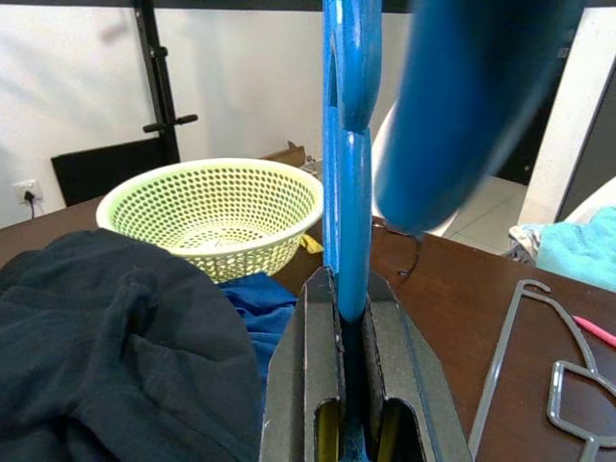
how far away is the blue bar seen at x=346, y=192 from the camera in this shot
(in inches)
2.9

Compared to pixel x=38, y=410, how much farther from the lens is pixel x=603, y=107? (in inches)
42.7

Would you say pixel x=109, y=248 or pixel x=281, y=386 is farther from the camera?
pixel x=109, y=248

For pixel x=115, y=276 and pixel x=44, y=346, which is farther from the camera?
pixel x=115, y=276

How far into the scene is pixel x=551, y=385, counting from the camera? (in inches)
13.3

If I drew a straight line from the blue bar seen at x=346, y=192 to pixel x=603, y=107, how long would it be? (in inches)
63.1

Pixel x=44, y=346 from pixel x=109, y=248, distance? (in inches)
5.3

